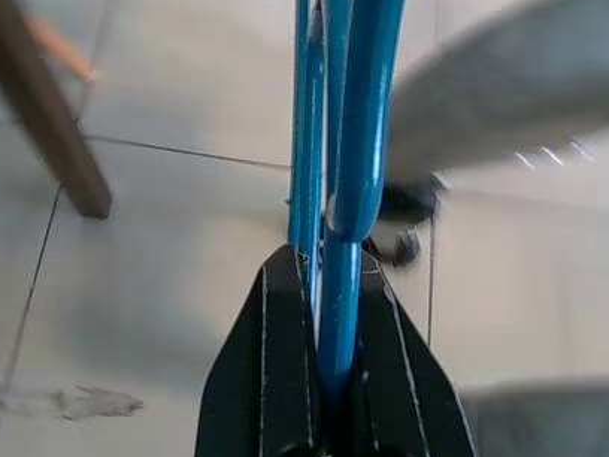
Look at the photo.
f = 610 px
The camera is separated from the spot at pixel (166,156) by 36 inches.
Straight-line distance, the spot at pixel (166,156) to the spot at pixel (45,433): 17 inches.
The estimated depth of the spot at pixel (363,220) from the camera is 3 inches.
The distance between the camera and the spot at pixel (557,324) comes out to 36 inches.
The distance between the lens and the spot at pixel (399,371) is 3 inches.
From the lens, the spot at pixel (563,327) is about 36 inches away.
